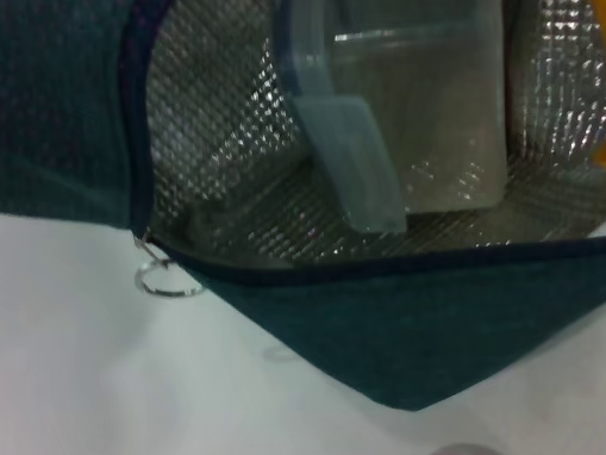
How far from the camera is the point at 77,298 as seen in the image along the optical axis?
369 millimetres

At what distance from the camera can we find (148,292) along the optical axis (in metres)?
0.356

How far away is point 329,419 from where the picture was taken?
310 mm

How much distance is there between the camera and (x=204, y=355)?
33.9cm

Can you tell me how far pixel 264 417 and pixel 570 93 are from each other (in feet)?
0.611

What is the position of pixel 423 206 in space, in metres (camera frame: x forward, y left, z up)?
(0.286, -0.048, 0.008)

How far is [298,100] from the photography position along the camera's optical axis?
21.4 centimetres

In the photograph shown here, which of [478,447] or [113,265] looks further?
[113,265]

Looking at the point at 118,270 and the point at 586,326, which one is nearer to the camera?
the point at 586,326

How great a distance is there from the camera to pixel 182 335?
34.6 centimetres

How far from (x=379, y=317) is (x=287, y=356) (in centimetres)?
14.5

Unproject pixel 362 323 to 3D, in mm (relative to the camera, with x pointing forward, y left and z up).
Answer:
(191, -16, -26)

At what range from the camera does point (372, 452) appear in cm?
30.0

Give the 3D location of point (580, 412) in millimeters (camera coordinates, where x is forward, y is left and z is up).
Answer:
(279, -109, -73)

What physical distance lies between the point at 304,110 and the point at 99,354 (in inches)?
7.70

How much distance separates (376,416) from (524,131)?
13.3cm

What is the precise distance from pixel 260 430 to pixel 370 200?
0.402 ft

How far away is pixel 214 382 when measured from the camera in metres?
0.332

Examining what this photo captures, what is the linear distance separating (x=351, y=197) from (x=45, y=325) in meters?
0.193

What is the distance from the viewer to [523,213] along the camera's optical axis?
27.6 cm

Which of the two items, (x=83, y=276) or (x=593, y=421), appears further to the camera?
(x=83, y=276)
